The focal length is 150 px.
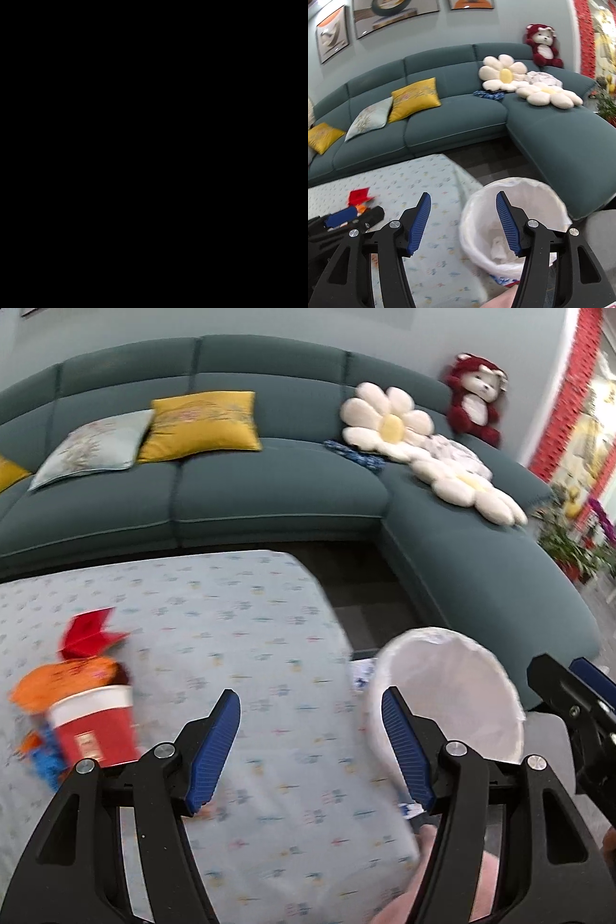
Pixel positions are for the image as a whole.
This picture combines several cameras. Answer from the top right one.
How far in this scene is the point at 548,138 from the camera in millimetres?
600

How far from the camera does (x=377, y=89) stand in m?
1.231

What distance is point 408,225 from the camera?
78 millimetres

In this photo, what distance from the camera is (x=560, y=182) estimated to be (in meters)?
0.479

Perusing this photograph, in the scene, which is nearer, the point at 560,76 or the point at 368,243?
the point at 368,243

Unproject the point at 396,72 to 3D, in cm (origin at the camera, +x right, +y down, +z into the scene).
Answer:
(-65.5, -83.3, 121.9)

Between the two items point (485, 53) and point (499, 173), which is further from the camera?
point (485, 53)

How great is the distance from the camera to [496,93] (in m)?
1.146

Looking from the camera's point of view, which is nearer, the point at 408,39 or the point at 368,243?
the point at 368,243

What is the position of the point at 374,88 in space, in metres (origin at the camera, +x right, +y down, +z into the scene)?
(-0.919, -0.697, 1.231)

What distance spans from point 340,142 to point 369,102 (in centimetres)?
49.3

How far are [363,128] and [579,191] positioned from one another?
4.489 feet

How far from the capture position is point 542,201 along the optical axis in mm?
354

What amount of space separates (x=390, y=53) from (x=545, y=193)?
1748 mm

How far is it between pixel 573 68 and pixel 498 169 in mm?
1423

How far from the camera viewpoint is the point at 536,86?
1.017 meters

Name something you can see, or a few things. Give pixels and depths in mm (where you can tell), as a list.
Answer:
- trash bin (474, 237)
- red plush bear (543, 50): 1192 mm
- teal corner sofa (458, 118): 921 mm

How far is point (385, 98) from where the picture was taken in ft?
3.936
